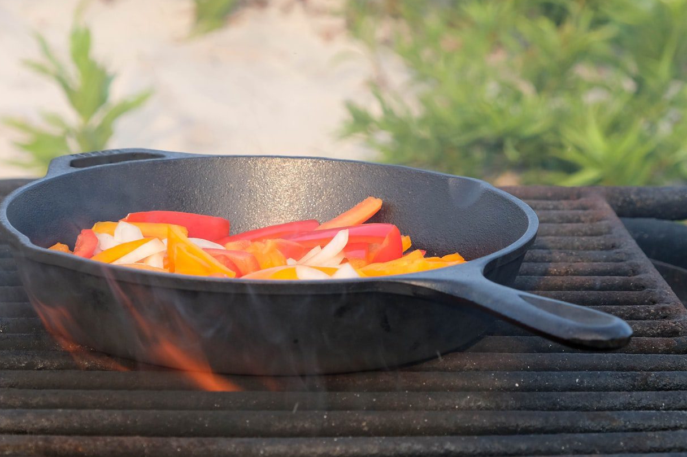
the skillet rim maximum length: 0.235 meters.
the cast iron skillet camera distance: 0.550 meters.
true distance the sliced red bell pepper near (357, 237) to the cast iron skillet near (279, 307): 0.147 meters.
